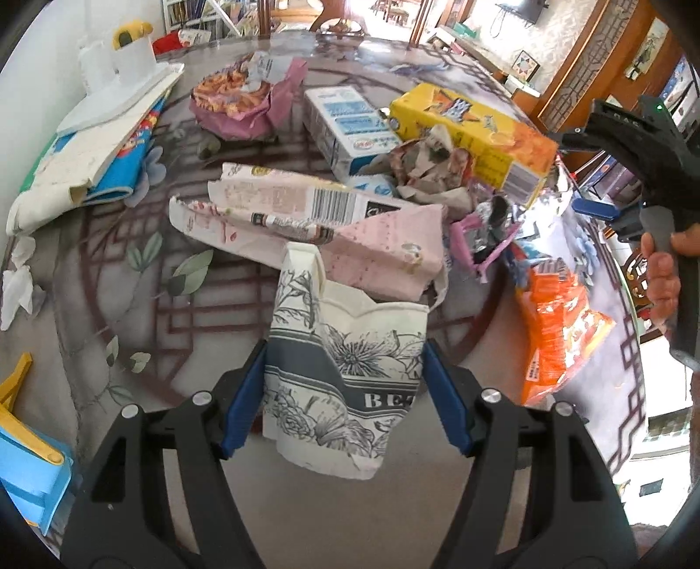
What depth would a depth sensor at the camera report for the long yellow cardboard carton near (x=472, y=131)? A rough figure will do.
Close to 16 centimeters.
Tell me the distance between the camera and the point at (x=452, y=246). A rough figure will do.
Roughly 15 centimeters.
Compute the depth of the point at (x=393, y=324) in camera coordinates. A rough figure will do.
That's 11 centimeters.
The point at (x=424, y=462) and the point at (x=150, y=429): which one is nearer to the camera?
The point at (x=150, y=429) is nearer the lens.
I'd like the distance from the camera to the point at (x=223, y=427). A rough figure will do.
Looks like 6 centimeters.
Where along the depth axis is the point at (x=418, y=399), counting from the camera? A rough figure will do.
Around 16 centimeters.
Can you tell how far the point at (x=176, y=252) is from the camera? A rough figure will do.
17 centimeters from the camera.
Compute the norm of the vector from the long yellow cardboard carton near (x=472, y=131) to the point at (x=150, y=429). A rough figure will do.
About 24 centimeters.
